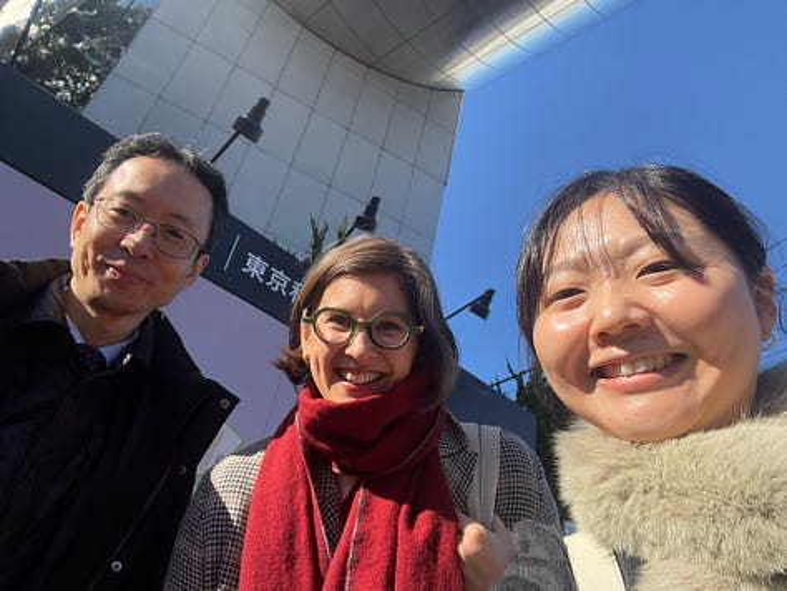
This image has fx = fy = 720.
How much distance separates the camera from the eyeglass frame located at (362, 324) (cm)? 86 centimetres.
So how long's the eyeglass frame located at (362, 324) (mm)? 148 millimetres.
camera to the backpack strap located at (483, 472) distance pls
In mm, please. 823 millimetres.
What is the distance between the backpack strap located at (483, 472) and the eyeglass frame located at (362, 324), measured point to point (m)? 0.22 metres.
